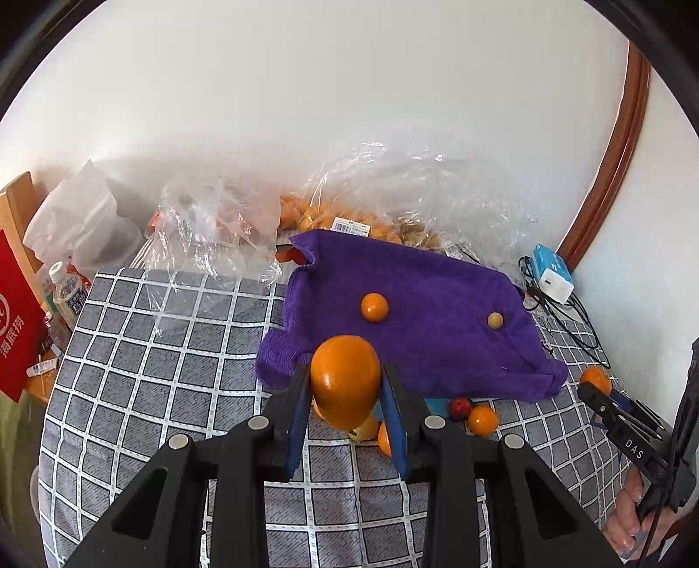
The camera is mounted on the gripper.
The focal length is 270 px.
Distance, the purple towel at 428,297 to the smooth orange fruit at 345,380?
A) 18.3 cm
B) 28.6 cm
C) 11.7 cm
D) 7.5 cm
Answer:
B)
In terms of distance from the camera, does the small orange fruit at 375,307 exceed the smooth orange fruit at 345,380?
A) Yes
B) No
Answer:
A)
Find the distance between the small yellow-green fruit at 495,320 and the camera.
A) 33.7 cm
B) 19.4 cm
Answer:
A)
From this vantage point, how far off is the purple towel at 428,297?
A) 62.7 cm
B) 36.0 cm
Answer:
B)
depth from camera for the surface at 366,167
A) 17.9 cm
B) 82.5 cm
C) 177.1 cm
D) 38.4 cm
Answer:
D)
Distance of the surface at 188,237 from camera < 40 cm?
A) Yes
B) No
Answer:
A)
